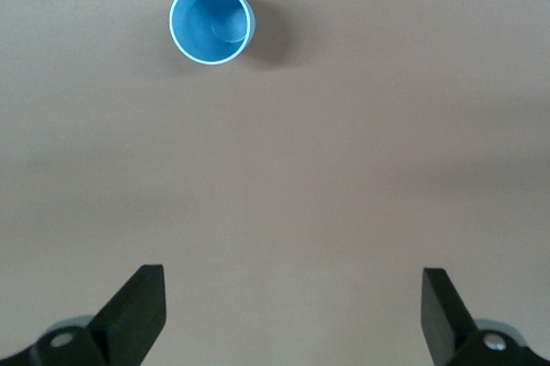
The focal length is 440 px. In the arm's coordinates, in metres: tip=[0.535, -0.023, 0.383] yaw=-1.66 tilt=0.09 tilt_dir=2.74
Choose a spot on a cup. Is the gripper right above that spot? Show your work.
Cup: at (212, 17)
Going straight down, the gripper lands at: (323, 105)
Gap right in the picture ≈ -0.129 m
Gap up in the picture ≈ 0.107 m
Picture right, in the arm's axes = (cos(yaw), sin(yaw)) = (cos(-1.66), sin(-1.66)) = (-0.089, -0.996)
Picture up, in the arm's axes = (-sin(yaw), cos(yaw)) = (0.996, -0.089)
Move = gap right × picture right + gap up × picture up = -0.129 × (-0.089, -0.996) + 0.107 × (0.996, -0.089) = (0.118, 0.119) m
Goal = tip + move = (0.535, -0.023) + (0.118, 0.119) = (0.653, 0.096) m
Distance to move = √(0.118² + 0.119²) = 0.168 m
Lined up (within 0.02 m)? 0.168 ≥ 0.02, so no
